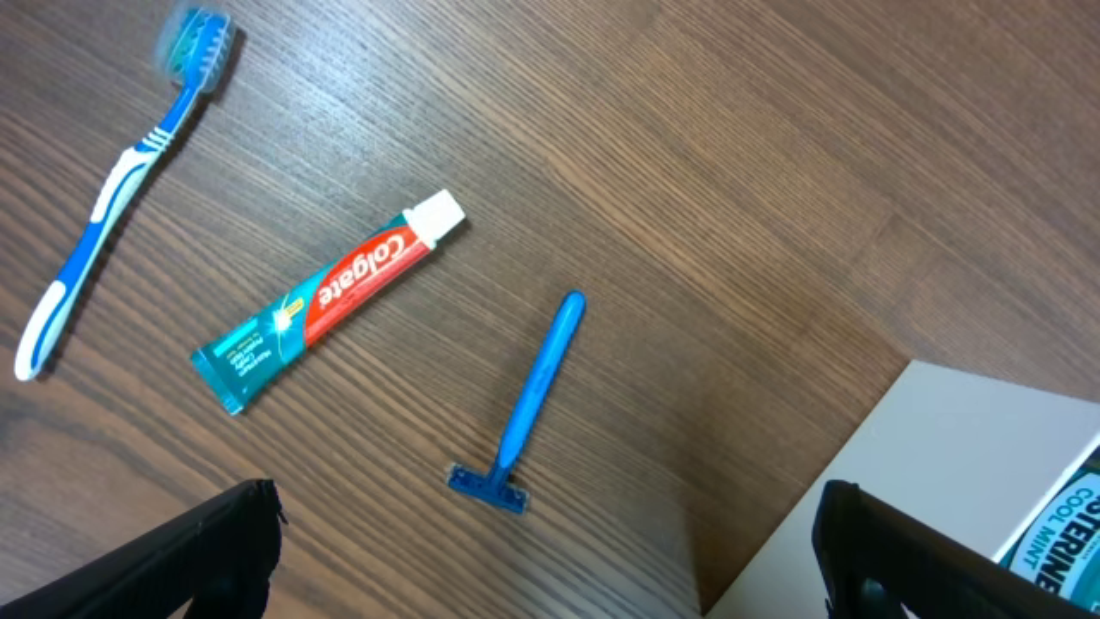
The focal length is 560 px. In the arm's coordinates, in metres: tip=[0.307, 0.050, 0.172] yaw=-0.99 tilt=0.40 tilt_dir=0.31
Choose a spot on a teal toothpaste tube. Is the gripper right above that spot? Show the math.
Teal toothpaste tube: at (327, 296)
Going straight down, the gripper lands at: (507, 352)
Error right in the image ≈ -0.081 m
Error up in the image ≈ 0.028 m
Image right, in the arm's axes = (cos(yaw), sin(yaw)) = (cos(-0.99), sin(-0.99)) = (0.549, -0.836)
Image up, in the arm's axes = (-sin(yaw), cos(yaw)) = (0.836, 0.549)
Move = error right × image right + error up × image up = -0.081 × (0.549, -0.836) + 0.028 × (0.836, 0.549) = (-0.021, 0.083) m
New position = tip + move = (0.307, 0.050) + (-0.021, 0.083) = (0.286, 0.133) m
Length of the move = √((-0.021)² + 0.083²) = 0.086 m
Lined up (within 0.02 m)? 0.086 ≥ 0.02, so no
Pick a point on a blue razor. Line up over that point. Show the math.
Blue razor: at (535, 396)
Going straight down, the gripper lands at: (507, 352)
Error right in the image ≈ 0.013 m
Error up in the image ≈ -0.020 m
Image right, in the arm's axes = (cos(yaw), sin(yaw)) = (cos(-0.99), sin(-0.99)) = (0.549, -0.836)
Image up, in the arm's axes = (-sin(yaw), cos(yaw)) = (0.836, 0.549)
Move = error right × image right + error up × image up = 0.013 × (0.549, -0.836) + (-0.020) × (0.836, 0.549) = (-0.010, -0.022) m
New position = tip + move = (0.307, 0.050) + (-0.010, -0.022) = (0.297, 0.028) m
Length of the move = √((-0.010)² + (-0.022)²) = 0.024 m
Already lined up (within 0.02 m)? 0.024 ≥ 0.02, so no
